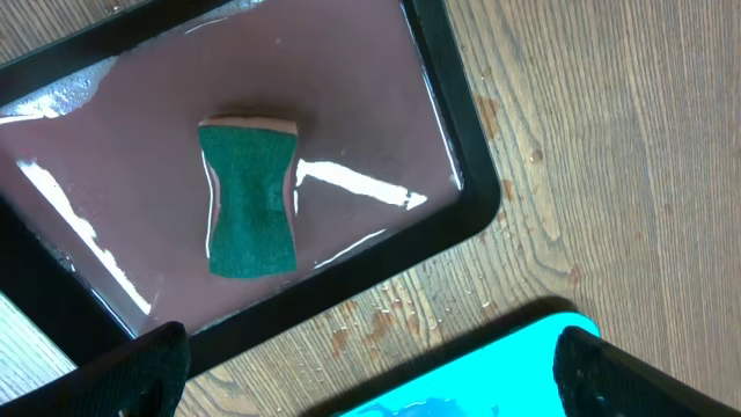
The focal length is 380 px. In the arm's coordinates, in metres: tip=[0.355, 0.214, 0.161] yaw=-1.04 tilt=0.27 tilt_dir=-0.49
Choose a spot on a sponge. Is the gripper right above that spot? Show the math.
Sponge: at (248, 144)
Spot straight below the gripper: (314, 186)
Error right in the picture ≈ -0.035 m
Error up in the picture ≈ 0.032 m
Picture right, in the arm's axes = (cos(yaw), sin(yaw)) = (cos(-1.04), sin(-1.04)) = (0.506, -0.862)
Picture up, in the arm's axes = (-sin(yaw), cos(yaw)) = (0.862, 0.506)
Move = error right * picture right + error up * picture up = -0.035 * (0.506, -0.862) + 0.032 * (0.862, 0.506) = (0.010, 0.046) m
Target = tip + move = (0.355, 0.214) + (0.010, 0.046) = (0.365, 0.260) m
Length of the move = sqrt(0.010^2 + 0.046^2) = 0.047 m
Lined up (within 0.02 m)? 0.047 >= 0.02, so no
